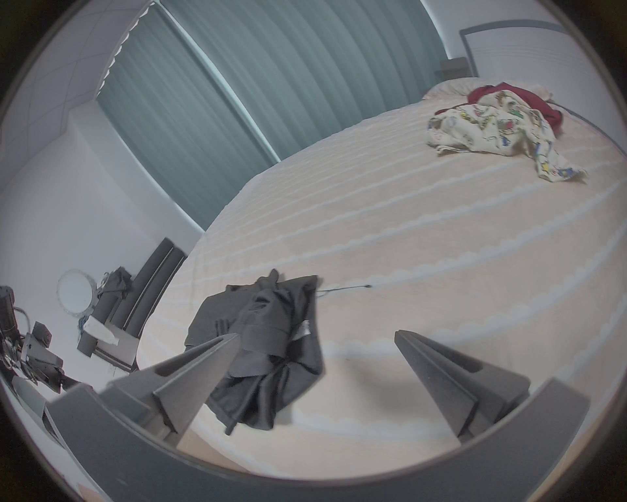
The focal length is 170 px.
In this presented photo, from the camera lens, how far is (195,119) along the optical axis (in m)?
1.18

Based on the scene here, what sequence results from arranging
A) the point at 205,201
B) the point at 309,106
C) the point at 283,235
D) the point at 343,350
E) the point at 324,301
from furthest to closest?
the point at 205,201
the point at 309,106
the point at 283,235
the point at 324,301
the point at 343,350

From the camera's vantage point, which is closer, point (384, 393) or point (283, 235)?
point (384, 393)

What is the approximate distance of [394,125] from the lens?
1.935 feet

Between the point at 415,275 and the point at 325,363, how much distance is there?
0.464 feet

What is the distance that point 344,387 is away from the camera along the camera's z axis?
13.6cm

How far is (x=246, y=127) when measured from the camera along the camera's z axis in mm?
1274

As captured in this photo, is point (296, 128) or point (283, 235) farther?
point (296, 128)

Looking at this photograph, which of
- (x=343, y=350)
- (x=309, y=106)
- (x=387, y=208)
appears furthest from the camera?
(x=309, y=106)

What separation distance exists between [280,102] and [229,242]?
1329 millimetres

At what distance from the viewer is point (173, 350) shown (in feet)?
0.99

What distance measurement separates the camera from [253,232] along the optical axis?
1.627 ft

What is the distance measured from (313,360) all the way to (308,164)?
0.78m

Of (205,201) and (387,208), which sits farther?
(205,201)

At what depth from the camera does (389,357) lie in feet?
0.45

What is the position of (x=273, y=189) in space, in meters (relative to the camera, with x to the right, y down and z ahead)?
(-0.180, -0.278, 0.727)

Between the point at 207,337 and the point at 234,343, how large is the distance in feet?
0.76

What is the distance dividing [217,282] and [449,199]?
1.737ft

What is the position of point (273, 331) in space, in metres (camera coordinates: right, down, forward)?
(-0.043, 0.087, 0.170)

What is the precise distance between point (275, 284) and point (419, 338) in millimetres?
219

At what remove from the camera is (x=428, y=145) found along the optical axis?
34.7cm

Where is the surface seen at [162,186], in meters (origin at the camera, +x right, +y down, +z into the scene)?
(-2.059, -0.883, 1.730)

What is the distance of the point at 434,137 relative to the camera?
302 millimetres
